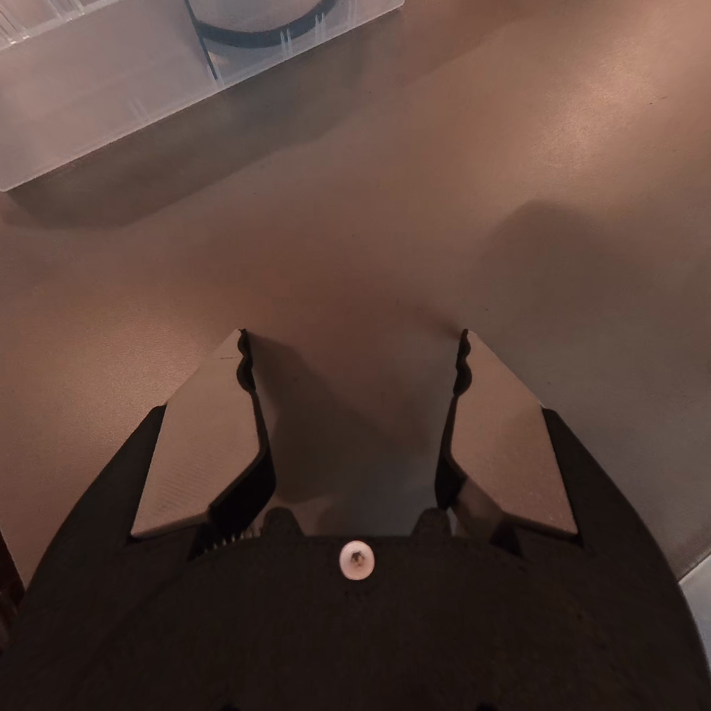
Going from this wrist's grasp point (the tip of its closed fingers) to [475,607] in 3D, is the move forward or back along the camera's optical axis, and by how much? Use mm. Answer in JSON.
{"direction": "back", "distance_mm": 108}

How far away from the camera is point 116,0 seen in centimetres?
12.3

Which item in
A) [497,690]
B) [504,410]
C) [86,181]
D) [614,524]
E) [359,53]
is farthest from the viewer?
[359,53]

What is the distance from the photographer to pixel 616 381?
148mm

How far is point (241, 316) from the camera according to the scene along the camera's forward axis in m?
0.152

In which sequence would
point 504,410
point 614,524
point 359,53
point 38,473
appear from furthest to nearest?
point 359,53, point 38,473, point 504,410, point 614,524

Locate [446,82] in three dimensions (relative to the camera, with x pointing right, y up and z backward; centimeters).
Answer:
(5.6, 16.8, -18.3)

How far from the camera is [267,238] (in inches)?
6.32

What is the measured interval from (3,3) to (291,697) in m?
0.220

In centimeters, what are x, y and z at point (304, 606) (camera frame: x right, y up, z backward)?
(-0.8, -3.7, -4.5)

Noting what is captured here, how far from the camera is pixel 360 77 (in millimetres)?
183

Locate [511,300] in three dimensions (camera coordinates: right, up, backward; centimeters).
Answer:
(8.2, 2.9, -15.6)

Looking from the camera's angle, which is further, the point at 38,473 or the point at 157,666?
the point at 38,473

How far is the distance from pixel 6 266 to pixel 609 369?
1.022 ft

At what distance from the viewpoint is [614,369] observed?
149mm

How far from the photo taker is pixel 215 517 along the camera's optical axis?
6.1cm

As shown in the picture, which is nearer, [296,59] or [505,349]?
[505,349]

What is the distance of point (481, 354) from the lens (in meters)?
0.111

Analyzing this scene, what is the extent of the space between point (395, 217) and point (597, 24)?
0.197 meters

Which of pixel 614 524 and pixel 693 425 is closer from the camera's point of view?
pixel 614 524

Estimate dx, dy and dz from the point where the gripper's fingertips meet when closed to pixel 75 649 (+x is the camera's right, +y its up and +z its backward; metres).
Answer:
(-0.040, -0.056, 0.110)

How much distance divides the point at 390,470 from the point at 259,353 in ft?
0.277

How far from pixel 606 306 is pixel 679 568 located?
0.122 metres

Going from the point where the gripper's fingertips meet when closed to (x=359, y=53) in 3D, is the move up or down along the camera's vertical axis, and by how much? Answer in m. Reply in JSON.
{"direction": "up", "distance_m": 0.175}

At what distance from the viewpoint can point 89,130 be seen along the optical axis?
0.158 meters

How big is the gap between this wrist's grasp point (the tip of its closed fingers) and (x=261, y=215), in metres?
0.082

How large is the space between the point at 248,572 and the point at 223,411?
4.6 centimetres
